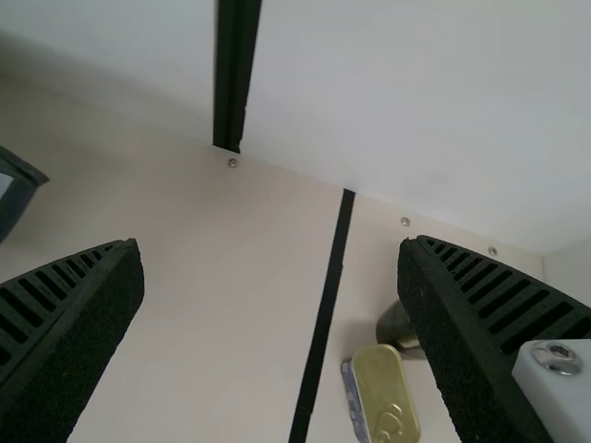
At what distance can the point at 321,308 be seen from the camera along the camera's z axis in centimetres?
45.3

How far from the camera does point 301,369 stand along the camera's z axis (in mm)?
417

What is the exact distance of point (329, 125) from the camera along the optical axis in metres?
0.44

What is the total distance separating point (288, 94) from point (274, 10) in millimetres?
94

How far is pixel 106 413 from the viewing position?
1.179 feet

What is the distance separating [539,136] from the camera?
380mm

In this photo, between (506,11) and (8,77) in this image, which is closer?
(506,11)

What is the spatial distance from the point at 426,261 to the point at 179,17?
0.37m

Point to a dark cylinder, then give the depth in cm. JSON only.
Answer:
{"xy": [392, 329], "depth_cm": 40.6}

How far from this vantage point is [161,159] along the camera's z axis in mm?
495

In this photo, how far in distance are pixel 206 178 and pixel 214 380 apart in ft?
0.82

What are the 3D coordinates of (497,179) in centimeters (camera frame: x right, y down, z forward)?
(24.5, -5.0, 45.1)

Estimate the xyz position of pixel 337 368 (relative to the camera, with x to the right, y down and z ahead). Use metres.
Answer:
(0.048, 0.167, 0.426)

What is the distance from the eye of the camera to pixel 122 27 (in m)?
0.39

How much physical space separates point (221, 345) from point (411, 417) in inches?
8.30

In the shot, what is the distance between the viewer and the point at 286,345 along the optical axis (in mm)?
425

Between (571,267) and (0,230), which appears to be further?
(571,267)

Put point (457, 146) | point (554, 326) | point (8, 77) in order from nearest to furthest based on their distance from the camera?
1. point (554, 326)
2. point (457, 146)
3. point (8, 77)
